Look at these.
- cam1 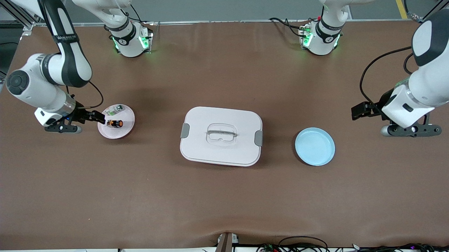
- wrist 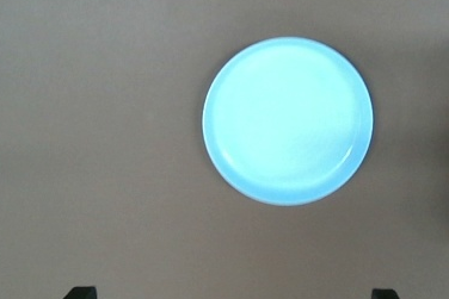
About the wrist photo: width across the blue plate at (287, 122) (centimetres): 18.6
